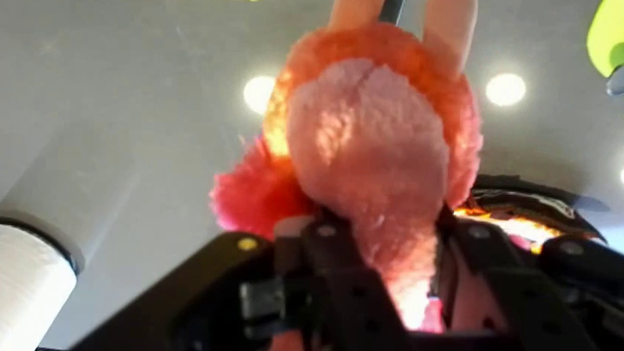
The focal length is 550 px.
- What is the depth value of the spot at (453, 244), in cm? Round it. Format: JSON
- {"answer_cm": 13}
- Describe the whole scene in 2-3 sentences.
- A blurry pink and orange plush fills the middle of the view, with black gripper parts along the bottom. Behind it is a grey surface reflecting bright spots of light. A white cylindrical object sits at the lower left, a lime-green item is cut off at the upper right, and a dark object with bright orange on it is partly hidden at the right.
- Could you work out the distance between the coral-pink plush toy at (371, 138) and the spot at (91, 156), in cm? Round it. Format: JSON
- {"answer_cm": 52}
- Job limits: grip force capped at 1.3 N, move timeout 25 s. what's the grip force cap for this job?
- The grip force is capped at 1.3 N.
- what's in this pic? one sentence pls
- A fuzzy pink and orange plush toy is up close in front of a black gripper, over a shiny grey surface.
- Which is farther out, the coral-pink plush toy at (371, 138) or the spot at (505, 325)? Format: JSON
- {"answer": "coral-pink plush toy at (371, 138)"}
